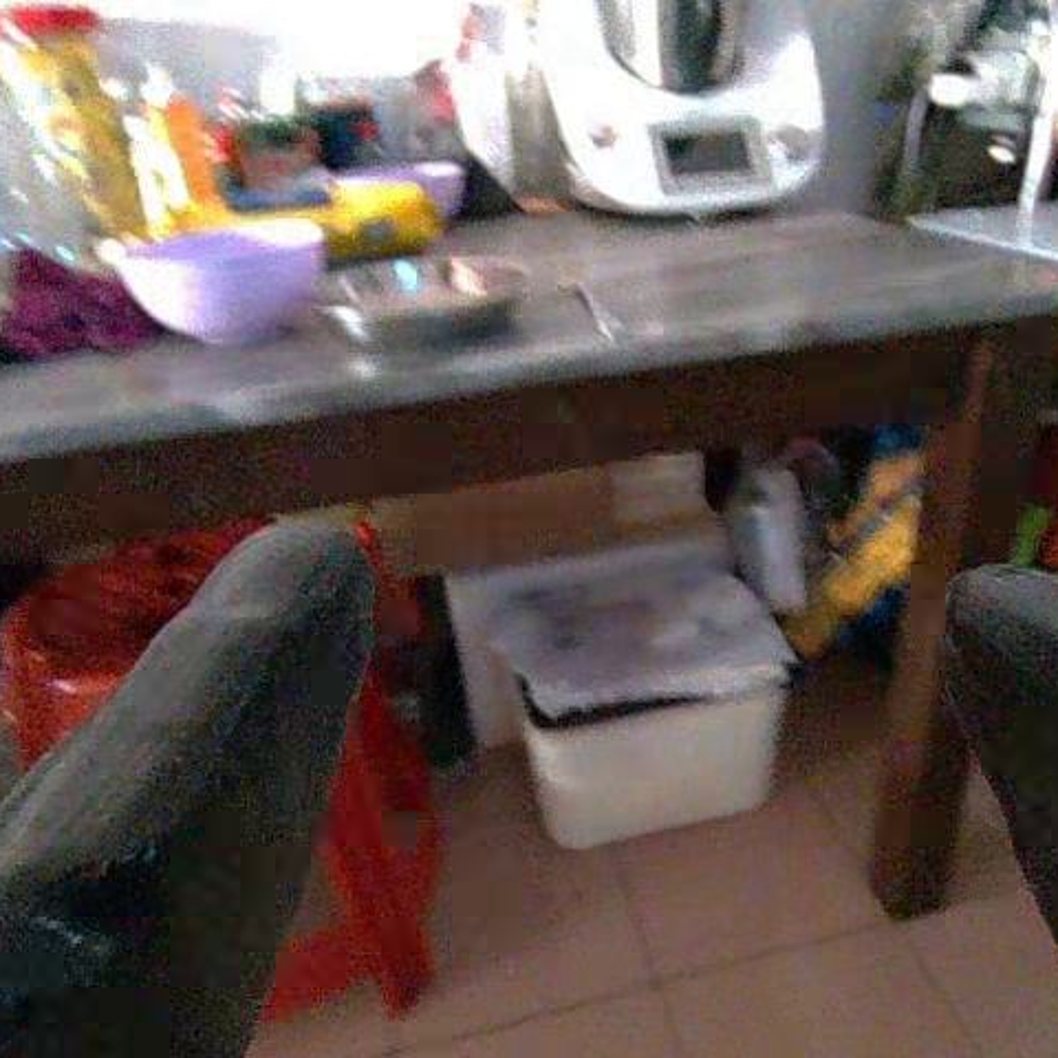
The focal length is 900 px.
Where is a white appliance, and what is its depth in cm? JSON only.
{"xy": [664, 104], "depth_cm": 91.8}
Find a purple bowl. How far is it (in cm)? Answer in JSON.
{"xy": [444, 177], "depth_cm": 95.2}
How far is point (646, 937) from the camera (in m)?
0.98
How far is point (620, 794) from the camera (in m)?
1.07
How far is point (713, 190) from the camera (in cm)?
90.0
